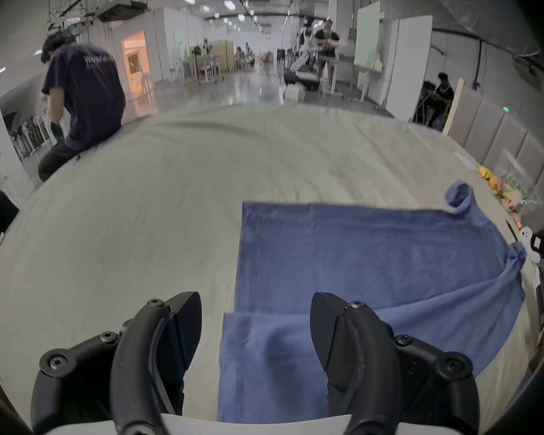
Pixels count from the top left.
Does the camera see the spot at pixel 260,86 from a shorter distance than the spot at pixel 179,271? Yes or no?
No

Does the camera see the spot at pixel 163,210 from a shorter distance than the spot at pixel 392,82? Yes or no?
Yes

Does the camera see the spot at pixel 297,274 from a shorter distance than the spot at pixel 288,316? Yes or no?
No

